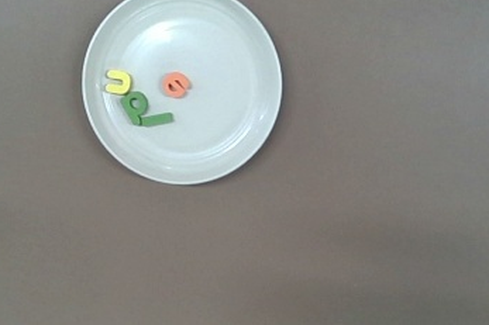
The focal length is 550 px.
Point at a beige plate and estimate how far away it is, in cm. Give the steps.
Pixel: (223, 30)
Edge pixels: (82, 84), (282, 84)
Size in pixels = 282 - 82 = 200 px
Real size ~ 20.0 cm
Depth = focal length * real size / size in pixels = 550 * 20.0 / 200 = 55.0 cm
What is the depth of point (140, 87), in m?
0.563
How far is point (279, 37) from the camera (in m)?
0.556
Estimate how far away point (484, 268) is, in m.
0.598
